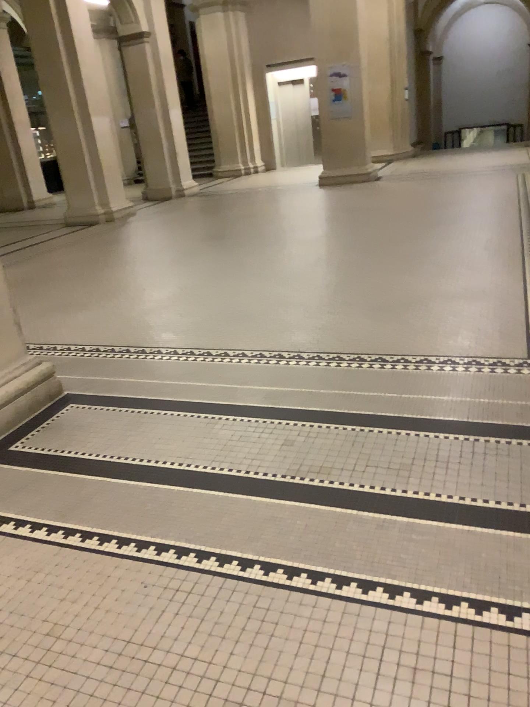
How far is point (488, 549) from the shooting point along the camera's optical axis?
1.85 m

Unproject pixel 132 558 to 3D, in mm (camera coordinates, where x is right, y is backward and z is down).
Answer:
(-457, -2029, 738)

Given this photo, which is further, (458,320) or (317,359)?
(458,320)

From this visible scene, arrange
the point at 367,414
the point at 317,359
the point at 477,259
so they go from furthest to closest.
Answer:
1. the point at 477,259
2. the point at 317,359
3. the point at 367,414

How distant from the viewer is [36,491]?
2506 mm

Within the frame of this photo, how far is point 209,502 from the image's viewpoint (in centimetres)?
228

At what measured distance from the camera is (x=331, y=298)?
4516mm

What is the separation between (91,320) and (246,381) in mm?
1856

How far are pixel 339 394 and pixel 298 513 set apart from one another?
0.98 metres

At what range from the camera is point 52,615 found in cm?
182

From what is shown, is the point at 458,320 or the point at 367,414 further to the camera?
the point at 458,320

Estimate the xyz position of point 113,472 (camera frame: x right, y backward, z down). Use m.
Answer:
(-0.67, -2.58, 0.56)

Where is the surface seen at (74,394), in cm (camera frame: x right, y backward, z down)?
(-111, -341, 29)

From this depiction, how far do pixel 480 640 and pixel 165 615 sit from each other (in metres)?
0.90

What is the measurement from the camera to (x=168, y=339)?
4.10 meters

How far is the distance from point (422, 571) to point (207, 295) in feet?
11.3

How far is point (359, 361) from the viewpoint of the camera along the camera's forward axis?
3.38 meters

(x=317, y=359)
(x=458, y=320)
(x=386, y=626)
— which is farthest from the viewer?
(x=458, y=320)

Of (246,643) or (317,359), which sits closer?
(246,643)

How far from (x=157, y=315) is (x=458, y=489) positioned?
2.98m

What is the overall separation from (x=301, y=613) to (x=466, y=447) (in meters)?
1.07

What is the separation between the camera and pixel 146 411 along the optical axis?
3.13m

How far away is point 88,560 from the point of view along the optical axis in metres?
2.04
